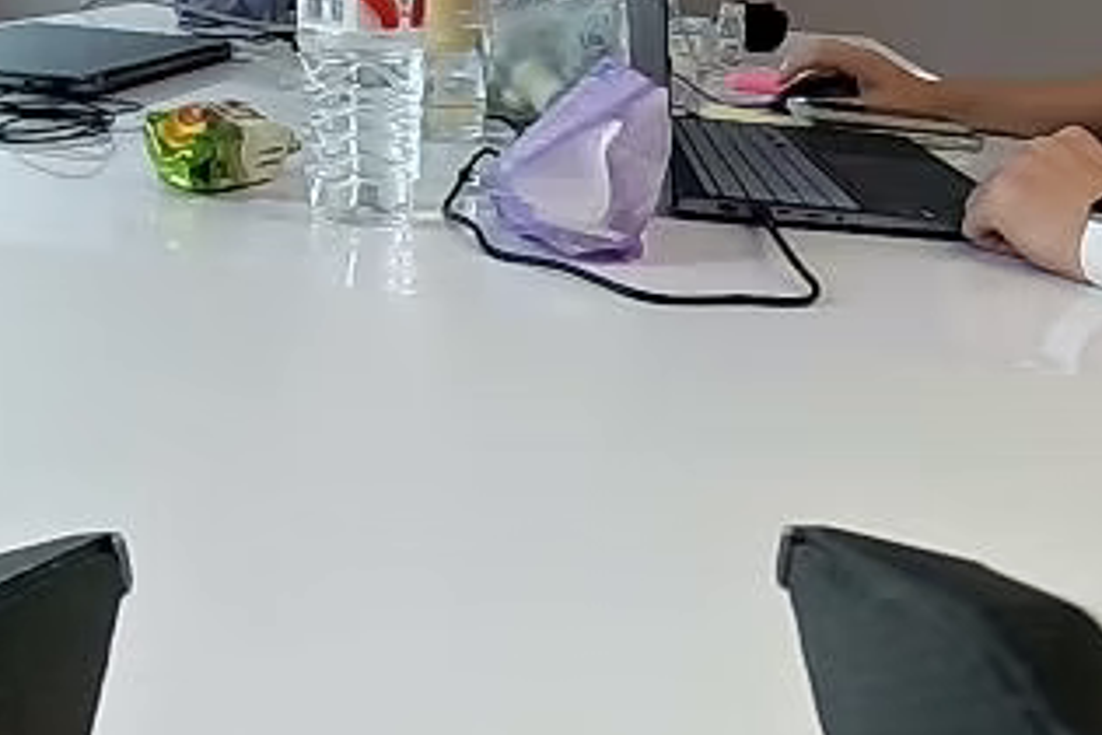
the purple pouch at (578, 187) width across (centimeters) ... 8
